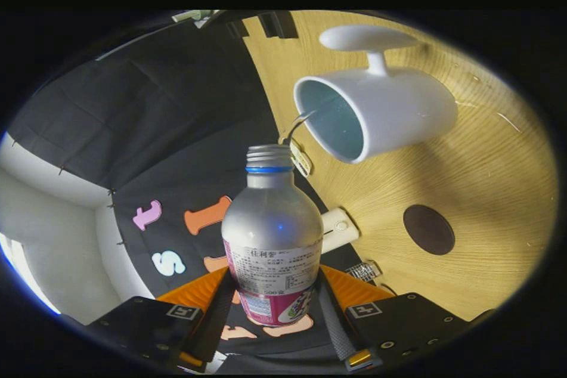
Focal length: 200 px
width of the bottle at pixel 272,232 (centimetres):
5.7
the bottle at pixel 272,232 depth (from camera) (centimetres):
9.5
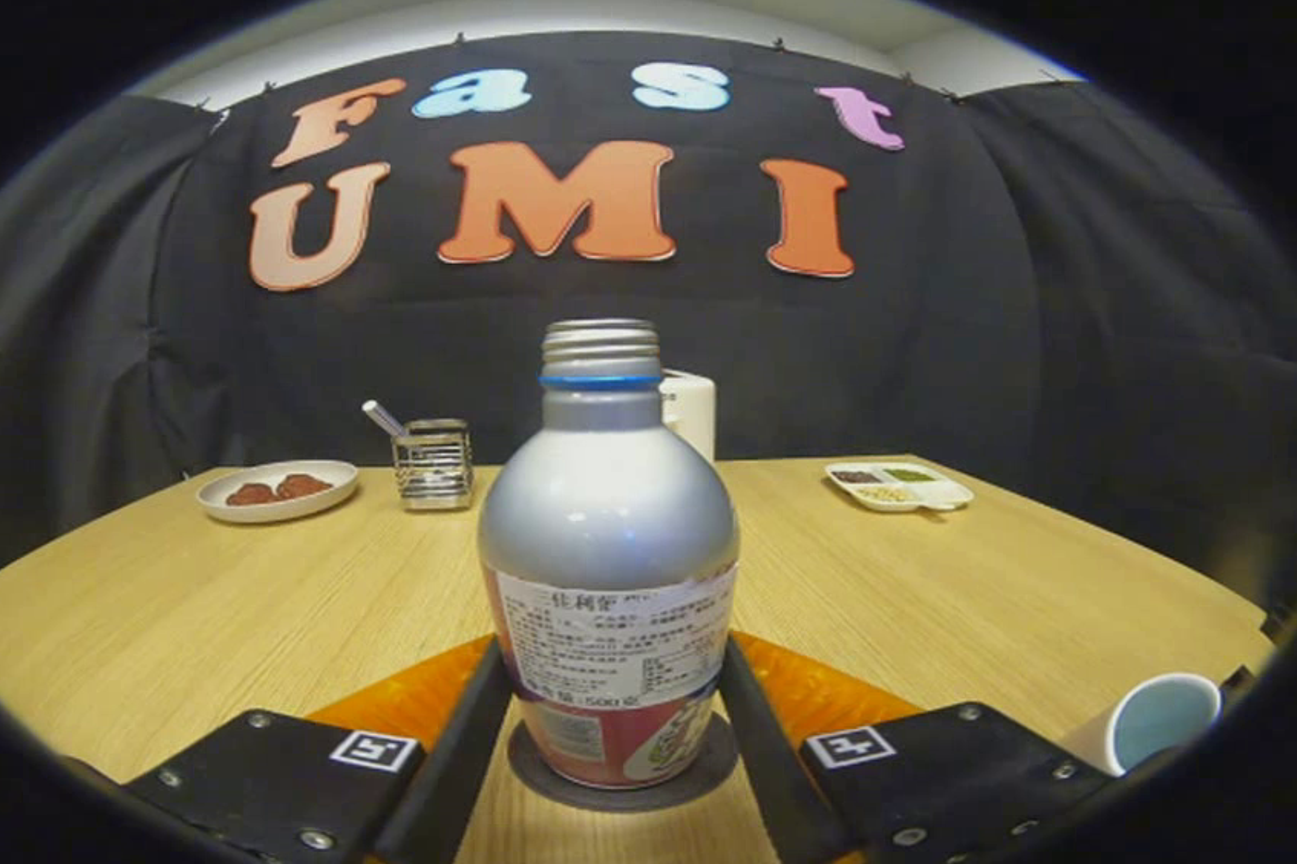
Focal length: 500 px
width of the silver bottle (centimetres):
5.7
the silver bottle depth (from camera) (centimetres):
9.8
